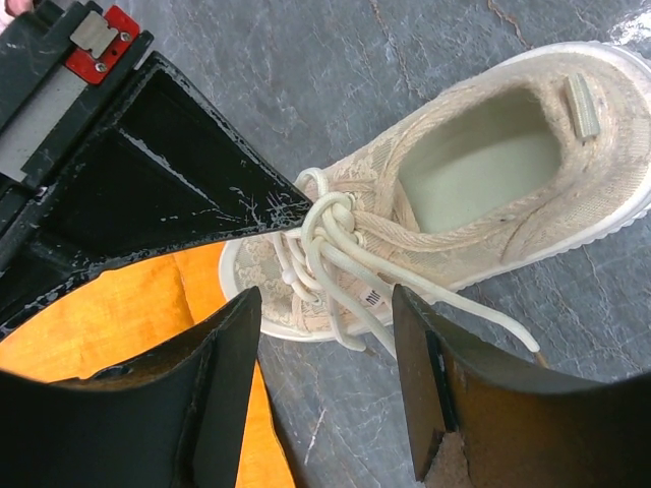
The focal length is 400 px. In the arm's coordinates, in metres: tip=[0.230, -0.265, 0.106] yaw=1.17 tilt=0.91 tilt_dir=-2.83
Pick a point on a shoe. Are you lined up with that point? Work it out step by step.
Shoe: at (519, 168)
Spot straight below the gripper: (357, 282)
Gap right in the picture ≈ 0.049 m
Gap up in the picture ≈ 0.046 m
Picture right, in the arm's axes = (cos(yaw), sin(yaw)) = (cos(1.17), sin(1.17)) = (0.390, 0.921)
Picture up, in the arm's axes = (-sin(yaw), cos(yaw)) = (-0.921, 0.390)
Move = gap right · picture right + gap up · picture up = 0.049 · (0.390, 0.921) + 0.046 · (-0.921, 0.390) = (-0.023, 0.063) m
New position = tip + move = (0.230, -0.265) + (-0.023, 0.063) = (0.207, -0.202) m
Distance to move = √((-0.023)² + 0.063²) = 0.067 m
Lined up (within 0.02 m)? 0.067 ≥ 0.02, so no
